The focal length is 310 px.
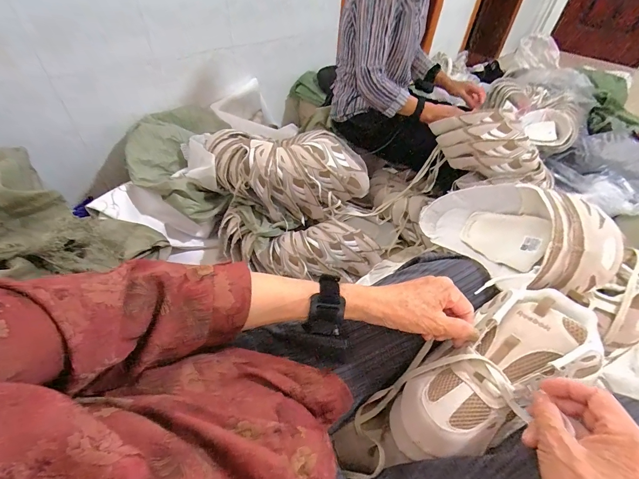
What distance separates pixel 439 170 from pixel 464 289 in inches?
26.53

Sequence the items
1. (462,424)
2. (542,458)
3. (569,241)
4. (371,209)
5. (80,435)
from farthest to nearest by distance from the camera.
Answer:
(371,209)
(569,241)
(462,424)
(542,458)
(80,435)

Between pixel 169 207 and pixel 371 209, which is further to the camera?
pixel 371 209

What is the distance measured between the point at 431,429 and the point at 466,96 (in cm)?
110.6

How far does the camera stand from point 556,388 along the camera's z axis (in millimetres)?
292

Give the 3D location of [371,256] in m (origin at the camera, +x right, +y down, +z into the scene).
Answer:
(0.160, 0.053, 0.954)

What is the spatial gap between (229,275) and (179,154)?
0.813 meters

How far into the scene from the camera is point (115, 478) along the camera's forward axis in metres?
0.166

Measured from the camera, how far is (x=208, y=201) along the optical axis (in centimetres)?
92.6

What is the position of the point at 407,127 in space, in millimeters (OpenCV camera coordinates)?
(289, -369, 1012)

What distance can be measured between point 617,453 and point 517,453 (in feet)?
0.276

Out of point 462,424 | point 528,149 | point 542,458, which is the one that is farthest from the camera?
point 528,149

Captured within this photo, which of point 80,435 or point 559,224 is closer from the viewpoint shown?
point 80,435

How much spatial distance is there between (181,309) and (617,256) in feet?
1.669

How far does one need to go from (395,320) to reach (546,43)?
8.635 ft

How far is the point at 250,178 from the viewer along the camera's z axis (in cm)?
85.1

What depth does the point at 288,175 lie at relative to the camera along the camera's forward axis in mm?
849

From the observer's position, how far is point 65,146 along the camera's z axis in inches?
44.80

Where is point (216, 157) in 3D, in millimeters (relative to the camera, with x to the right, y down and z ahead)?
(-297, -235, 884)

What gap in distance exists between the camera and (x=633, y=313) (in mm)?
390

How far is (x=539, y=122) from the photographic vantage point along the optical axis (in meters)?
1.253

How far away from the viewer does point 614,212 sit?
3.615ft

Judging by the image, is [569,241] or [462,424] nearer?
[462,424]
